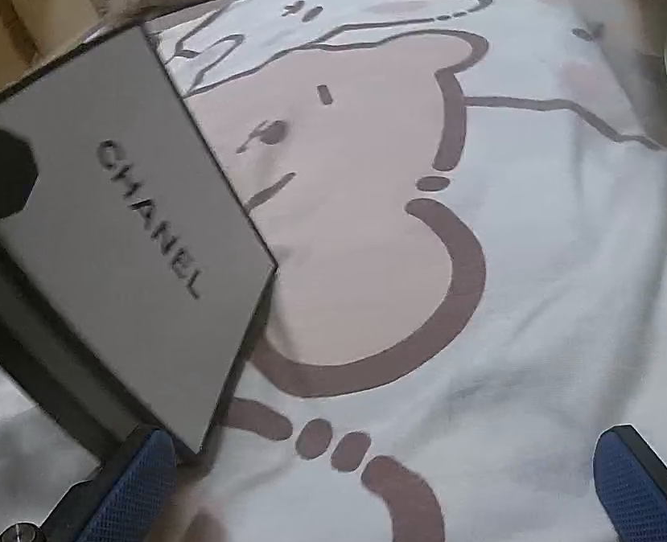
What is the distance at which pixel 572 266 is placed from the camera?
145 mm

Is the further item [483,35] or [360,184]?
[483,35]

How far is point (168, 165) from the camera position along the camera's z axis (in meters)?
0.140

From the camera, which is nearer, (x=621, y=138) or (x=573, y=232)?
(x=573, y=232)

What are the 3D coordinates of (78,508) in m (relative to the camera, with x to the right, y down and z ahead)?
(-0.049, 0.043, 0.076)

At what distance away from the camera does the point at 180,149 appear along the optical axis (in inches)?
5.78

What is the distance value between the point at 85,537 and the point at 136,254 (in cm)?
7.5

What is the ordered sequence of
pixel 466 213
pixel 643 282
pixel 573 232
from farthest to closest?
1. pixel 466 213
2. pixel 573 232
3. pixel 643 282

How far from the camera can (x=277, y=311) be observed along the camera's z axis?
178 millimetres

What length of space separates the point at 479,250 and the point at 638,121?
11.8cm

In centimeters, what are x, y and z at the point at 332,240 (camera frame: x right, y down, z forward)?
(0.0, -1.2, 19.6)

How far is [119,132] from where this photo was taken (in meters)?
0.121

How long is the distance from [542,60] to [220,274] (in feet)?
0.736

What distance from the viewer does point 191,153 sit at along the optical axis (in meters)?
0.151

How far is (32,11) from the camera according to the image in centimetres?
102.1

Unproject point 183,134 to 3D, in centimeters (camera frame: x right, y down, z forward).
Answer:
(-4.8, -4.3, 14.9)

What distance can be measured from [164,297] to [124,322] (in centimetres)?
1.7

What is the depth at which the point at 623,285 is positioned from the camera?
5.16 inches

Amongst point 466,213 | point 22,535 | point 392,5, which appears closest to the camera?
point 22,535

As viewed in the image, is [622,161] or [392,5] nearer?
[622,161]

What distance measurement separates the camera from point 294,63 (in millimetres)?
368

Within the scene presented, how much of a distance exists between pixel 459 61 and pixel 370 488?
0.847 ft

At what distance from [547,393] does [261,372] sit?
90mm
